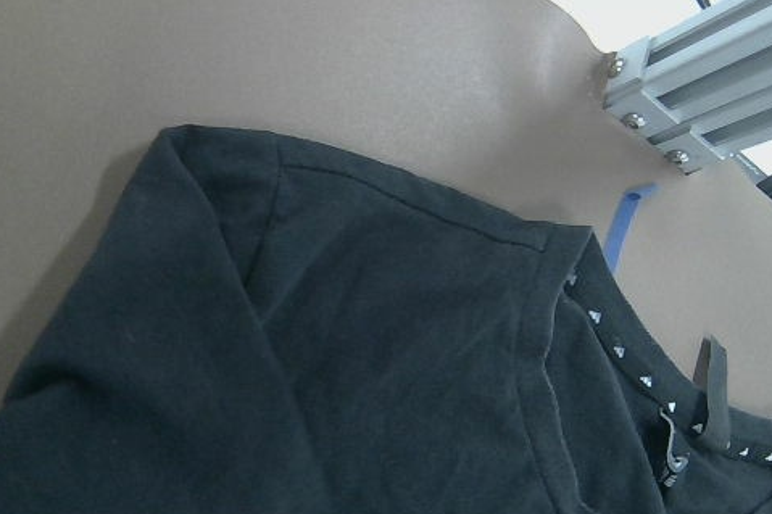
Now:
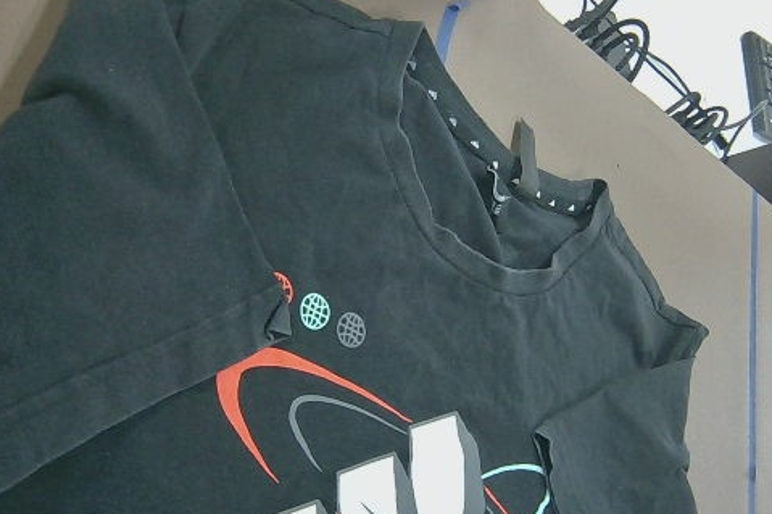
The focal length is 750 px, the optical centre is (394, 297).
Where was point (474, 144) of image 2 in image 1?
[645, 380]
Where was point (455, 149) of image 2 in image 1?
[619, 395]
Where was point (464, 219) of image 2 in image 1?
[623, 495]
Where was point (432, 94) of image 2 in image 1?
[594, 316]
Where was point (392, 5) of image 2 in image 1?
[551, 199]
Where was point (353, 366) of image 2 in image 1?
out of view
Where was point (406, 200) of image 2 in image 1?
[544, 474]
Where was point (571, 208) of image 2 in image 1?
[770, 457]
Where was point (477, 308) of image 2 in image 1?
out of view
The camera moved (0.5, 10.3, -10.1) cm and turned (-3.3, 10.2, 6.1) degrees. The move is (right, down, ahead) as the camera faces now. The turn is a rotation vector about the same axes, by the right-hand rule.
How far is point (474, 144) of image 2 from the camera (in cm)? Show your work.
Match in image 1: (645, 380)
Lens distortion: small
Without the rotation = (645, 380) rotated by (3.3, -10.2, -6.1) degrees = (508, 315)
Parallax in y = 315 - 144 = 171 px
Pixels from centre = 315 - 297 = 18 px
Depth = (focal length * move down - pixels from centre * move ahead) / parallax = (750 * 10.3 - 18 * (-10.1)) / 171 = (7725 - (-181.8)) / 171 = 7906.8 / 171 = 46.2 cm
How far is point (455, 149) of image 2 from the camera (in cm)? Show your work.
Match in image 1: (619, 395)
Lens distortion: small
Without the rotation = (619, 395) rotated by (3.3, -10.2, -6.1) degrees = (485, 332)
Parallax in y = 332 - 149 = 183 px
Pixels from centre = 332 - 297 = 35 px
Depth = (focal length * move down - pixels from centre * move ahead) / parallax = (750 * 10.3 - 35 * (-10.1)) / 183 = (7725 - (-353.5)) / 183 = 8078.5 / 183 = 44.1 cm
